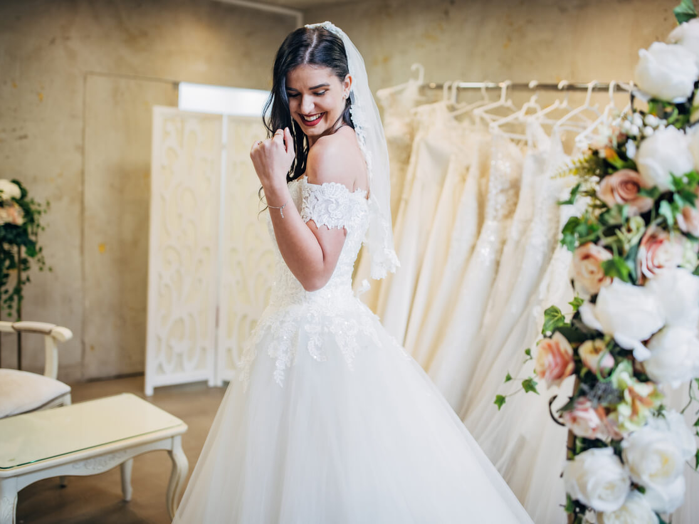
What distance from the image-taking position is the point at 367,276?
314 centimetres

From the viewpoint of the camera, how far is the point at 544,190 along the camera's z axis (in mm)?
2674

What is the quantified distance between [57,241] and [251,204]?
1350 mm

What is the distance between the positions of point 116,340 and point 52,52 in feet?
6.66

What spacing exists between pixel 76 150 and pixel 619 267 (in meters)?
4.11

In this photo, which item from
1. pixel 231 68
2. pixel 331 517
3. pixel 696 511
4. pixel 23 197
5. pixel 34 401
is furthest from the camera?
pixel 231 68

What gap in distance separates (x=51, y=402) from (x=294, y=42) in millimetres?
2043

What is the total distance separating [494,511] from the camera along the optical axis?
1542mm

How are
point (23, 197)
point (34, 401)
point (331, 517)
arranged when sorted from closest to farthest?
1. point (331, 517)
2. point (34, 401)
3. point (23, 197)

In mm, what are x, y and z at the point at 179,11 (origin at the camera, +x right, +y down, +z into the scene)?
(-1235, -1822, 4503)

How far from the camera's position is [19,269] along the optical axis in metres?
3.84

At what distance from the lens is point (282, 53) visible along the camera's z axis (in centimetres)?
160

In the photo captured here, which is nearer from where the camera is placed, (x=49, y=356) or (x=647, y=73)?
(x=647, y=73)

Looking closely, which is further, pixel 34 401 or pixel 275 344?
pixel 34 401

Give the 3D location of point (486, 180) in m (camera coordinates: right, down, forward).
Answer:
(0.68, -0.41, 3.05)

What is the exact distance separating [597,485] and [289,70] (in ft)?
3.89

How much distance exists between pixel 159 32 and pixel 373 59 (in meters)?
1.56

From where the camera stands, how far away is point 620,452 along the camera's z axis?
106 cm

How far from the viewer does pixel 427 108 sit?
3.24 metres

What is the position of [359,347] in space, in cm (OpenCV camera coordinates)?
(3, 23, 162)

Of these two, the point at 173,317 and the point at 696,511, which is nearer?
the point at 696,511

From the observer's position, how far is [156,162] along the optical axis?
161 inches

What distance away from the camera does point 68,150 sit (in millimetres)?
4255
